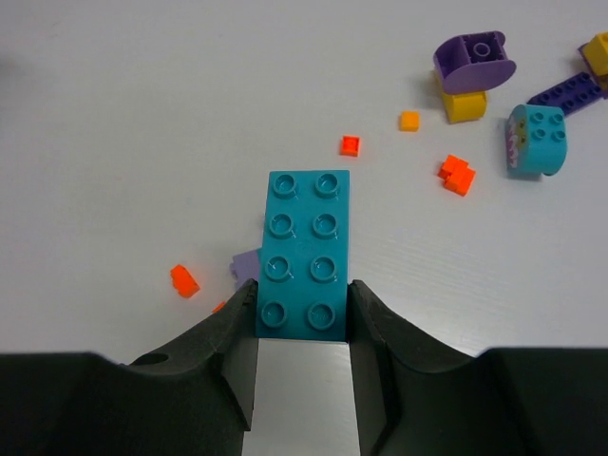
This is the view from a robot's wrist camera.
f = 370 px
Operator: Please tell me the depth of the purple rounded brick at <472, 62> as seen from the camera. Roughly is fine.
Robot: 31 cm
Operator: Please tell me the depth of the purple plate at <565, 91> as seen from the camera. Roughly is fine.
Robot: 35 cm
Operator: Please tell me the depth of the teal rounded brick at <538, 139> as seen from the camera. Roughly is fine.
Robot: 30 cm
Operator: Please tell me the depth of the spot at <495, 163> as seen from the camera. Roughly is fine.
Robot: 34 cm
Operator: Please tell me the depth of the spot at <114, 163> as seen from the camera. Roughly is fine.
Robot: 35 cm
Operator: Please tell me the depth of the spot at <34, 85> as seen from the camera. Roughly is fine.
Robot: 38 cm
